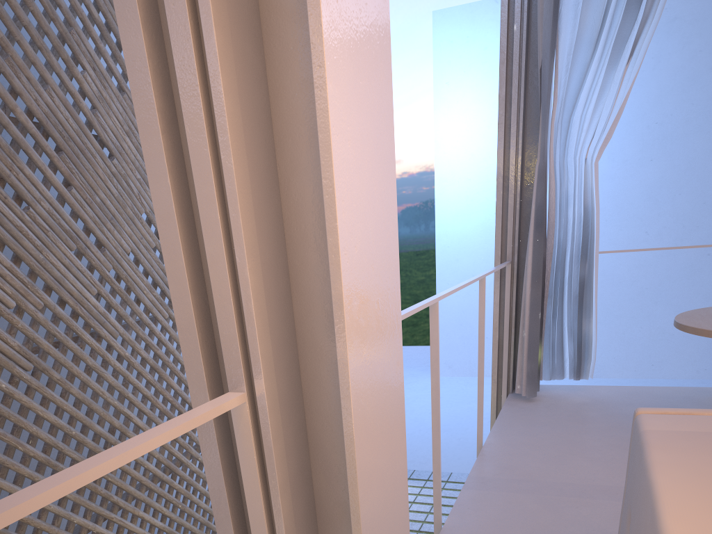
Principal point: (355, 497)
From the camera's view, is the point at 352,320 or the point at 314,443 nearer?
the point at 352,320

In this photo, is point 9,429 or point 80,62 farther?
point 9,429

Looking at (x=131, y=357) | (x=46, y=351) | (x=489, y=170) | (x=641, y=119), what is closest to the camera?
(x=46, y=351)

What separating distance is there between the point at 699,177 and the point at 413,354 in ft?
16.2

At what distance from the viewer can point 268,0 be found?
0.43 meters

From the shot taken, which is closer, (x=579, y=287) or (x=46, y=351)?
(x=579, y=287)

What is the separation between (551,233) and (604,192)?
6247 millimetres

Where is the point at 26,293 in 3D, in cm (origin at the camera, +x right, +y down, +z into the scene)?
(-118, -73, 205)

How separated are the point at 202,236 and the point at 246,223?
0.05m

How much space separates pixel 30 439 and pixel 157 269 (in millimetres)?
1119

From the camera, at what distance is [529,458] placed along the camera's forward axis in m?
1.62

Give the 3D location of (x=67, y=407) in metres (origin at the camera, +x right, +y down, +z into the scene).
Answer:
(-1.14, -0.35, 2.27)

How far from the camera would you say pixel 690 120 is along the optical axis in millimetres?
6467

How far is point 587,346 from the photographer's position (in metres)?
2.09

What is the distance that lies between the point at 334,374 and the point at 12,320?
1.95 m

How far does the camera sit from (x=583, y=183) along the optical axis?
1914mm

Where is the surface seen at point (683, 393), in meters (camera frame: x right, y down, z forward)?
(1.19, -0.38, 2.08)

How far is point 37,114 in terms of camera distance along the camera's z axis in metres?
2.07

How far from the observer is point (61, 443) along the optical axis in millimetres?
2239

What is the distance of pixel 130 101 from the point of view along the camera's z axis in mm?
2550

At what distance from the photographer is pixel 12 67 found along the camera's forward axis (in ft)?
6.45

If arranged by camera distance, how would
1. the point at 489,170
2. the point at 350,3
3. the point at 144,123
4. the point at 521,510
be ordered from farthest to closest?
the point at 489,170, the point at 521,510, the point at 144,123, the point at 350,3

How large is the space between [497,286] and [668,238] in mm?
6352
